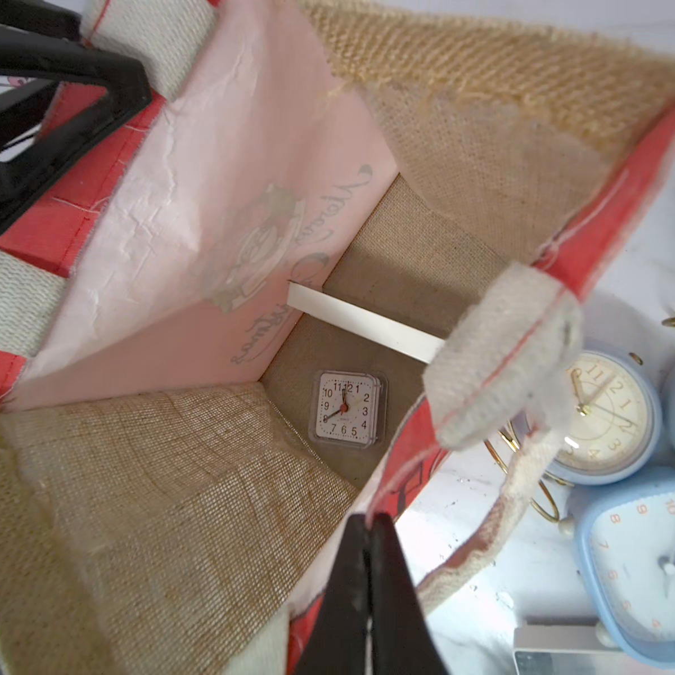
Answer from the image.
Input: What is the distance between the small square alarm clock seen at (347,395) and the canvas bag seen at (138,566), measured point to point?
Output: Approximately 17.3 centimeters.
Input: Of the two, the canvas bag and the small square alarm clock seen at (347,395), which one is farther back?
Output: The small square alarm clock is farther.
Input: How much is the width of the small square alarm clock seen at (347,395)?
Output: Around 6.2 centimeters across.
